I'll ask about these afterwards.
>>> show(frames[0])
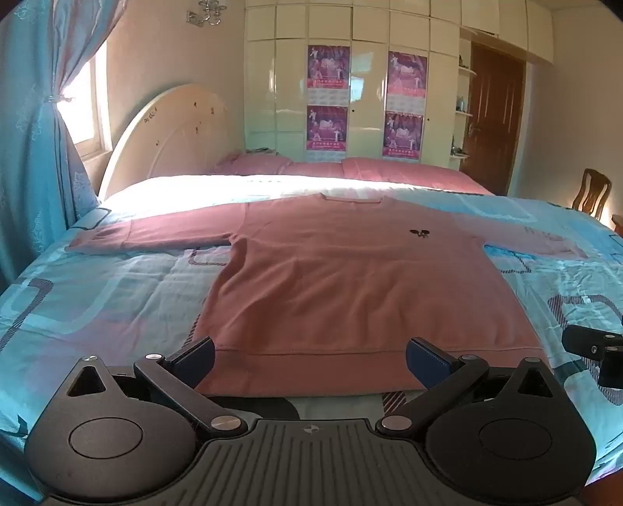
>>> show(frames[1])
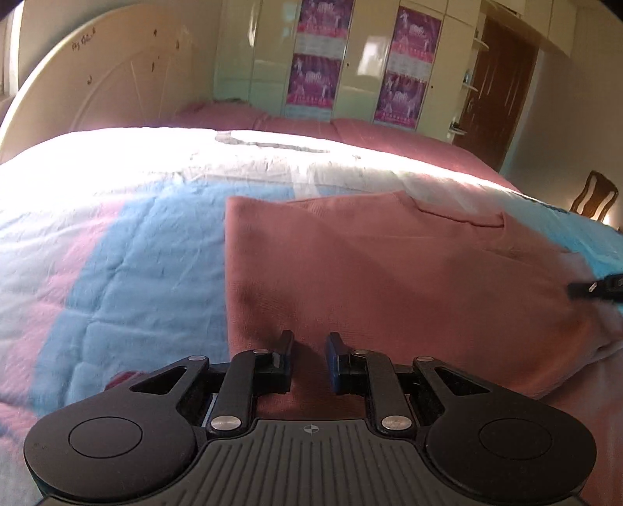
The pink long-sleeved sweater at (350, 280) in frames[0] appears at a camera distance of 0.453 metres.
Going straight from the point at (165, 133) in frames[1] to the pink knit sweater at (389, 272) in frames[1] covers 0.406 metres.
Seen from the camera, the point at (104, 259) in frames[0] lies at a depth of 0.465 metres.
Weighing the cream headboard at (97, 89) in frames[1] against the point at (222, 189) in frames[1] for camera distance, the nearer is the point at (222, 189) in frames[1].
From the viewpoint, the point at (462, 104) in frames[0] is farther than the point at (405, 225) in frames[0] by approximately 2.059 metres.
